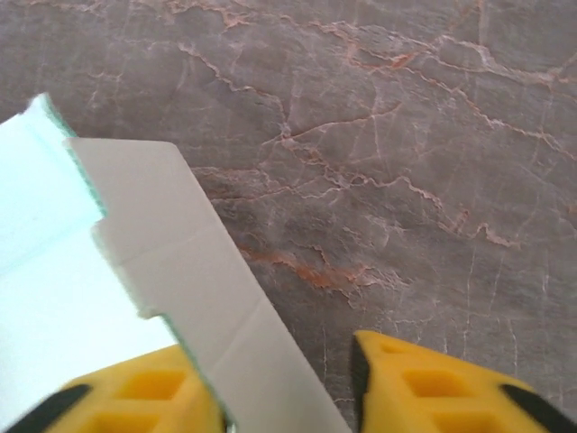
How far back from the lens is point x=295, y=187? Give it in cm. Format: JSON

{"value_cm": 13.5}

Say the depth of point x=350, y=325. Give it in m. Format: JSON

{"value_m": 0.131}

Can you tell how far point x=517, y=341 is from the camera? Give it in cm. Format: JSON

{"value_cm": 12.6}

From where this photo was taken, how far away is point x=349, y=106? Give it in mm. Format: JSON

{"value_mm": 135}

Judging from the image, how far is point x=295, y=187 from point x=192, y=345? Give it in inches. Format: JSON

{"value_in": 3.2}

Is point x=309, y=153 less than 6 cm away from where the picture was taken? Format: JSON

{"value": false}

